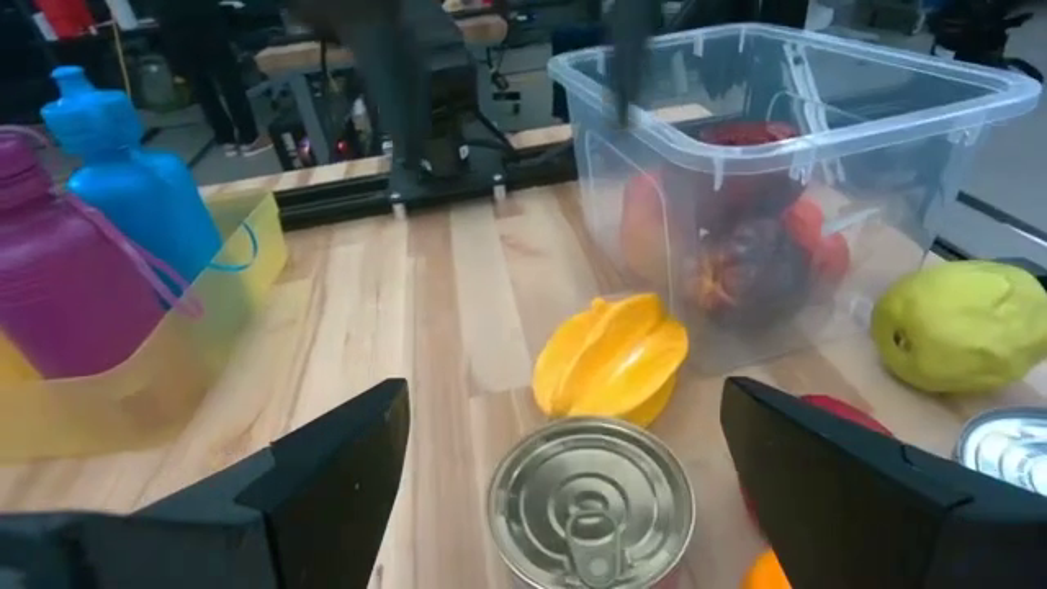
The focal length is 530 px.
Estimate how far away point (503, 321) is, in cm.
39.3
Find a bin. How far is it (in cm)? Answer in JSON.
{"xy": [118, 409], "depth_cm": 30.5}
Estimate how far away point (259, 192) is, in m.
0.479
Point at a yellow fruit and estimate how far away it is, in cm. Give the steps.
Position in the image: (961, 313)
Edge pixels: (958, 262), (958, 393)
Apparent span = 393 − 262 = 131 px
True span ≈ 6.8 cm
Distance = focal length × true span ÷ apparent span = 530 × 6.8 ÷ 131 = 27.5 cm
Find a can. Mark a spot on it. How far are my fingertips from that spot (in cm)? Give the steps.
Where the fingertips would meet: at (576, 392), depth ≈ 11.0 cm
Can: at (591, 496), depth ≈ 22.1 cm
Ahead = object depth − fingertip depth = 22.1 − 11.0 = 11.1 cm
Right of the fingertips ≈ 1.7 cm
Down from the fingertips ≈ 6.3 cm
Total distance = √(ahead² + right² + down²) = √(11.1² + 1.7² + 6.3²) = 12.9 cm
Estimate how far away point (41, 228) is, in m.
0.270
